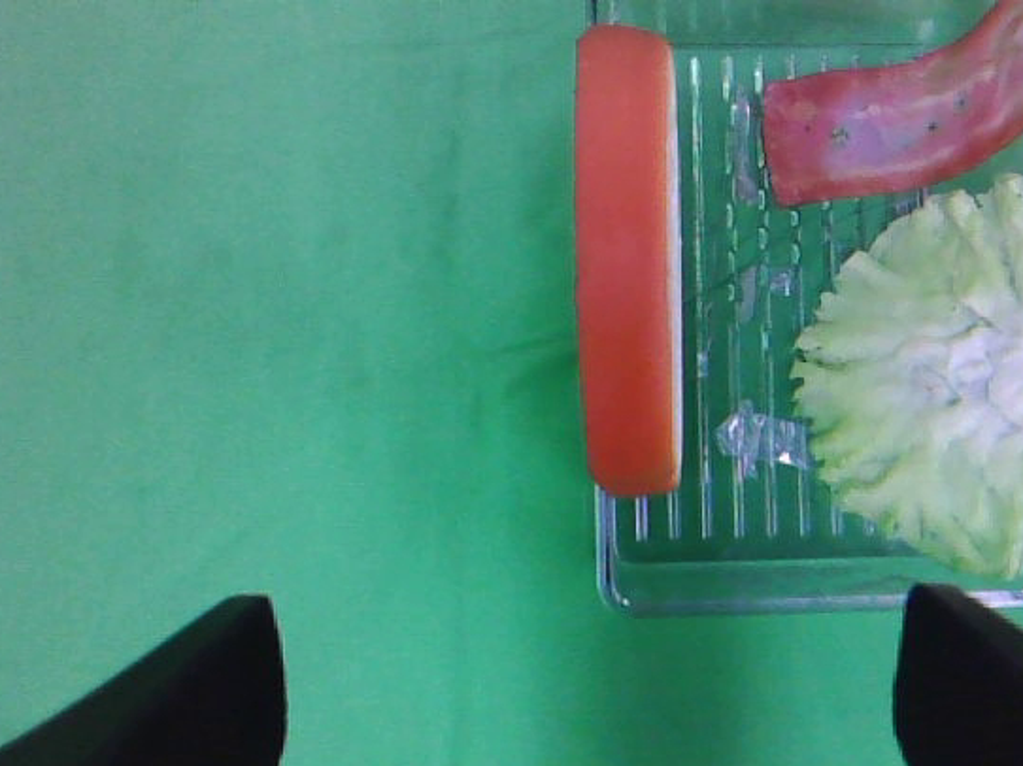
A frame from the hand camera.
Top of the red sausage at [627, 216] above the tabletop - 5.2 inches
